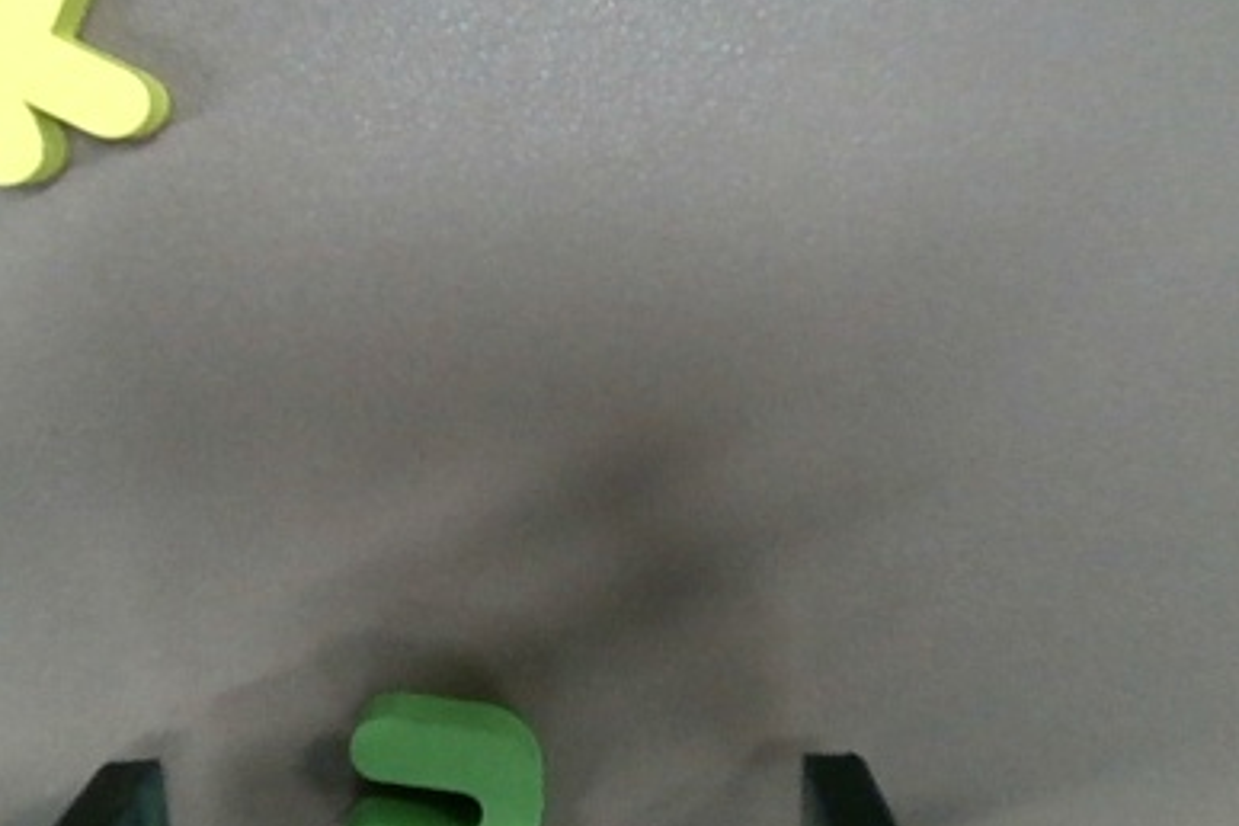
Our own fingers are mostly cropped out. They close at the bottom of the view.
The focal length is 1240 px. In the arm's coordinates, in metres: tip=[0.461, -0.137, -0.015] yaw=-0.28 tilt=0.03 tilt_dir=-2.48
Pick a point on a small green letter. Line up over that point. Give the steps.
Small green letter: at (443, 798)
Where the gripper would land: (484, 792)
Error right in the picture ~ -0.005 m
Error up in the picture ~ 0.003 m
Picture right, in the arm's axes = (cos(yaw), sin(yaw)) = (cos(-0.28), sin(-0.28)) = (0.961, -0.276)
Picture up, in the arm's axes = (-sin(yaw), cos(yaw)) = (0.276, 0.961)
Move = error right * picture right + error up * picture up = -0.005 * (0.961, -0.276) + 0.003 * (0.276, 0.961) = (-0.004, 0.004) m
New position = tip + move = (0.461, -0.137) + (-0.004, 0.004) = (0.457, -0.133) m
Length of the move = sqrt((-0.004)**2 + 0.004**2) = 0.006 m
Lined up to begin with (within 0.02 m)? 0.006 < 0.02, so yes
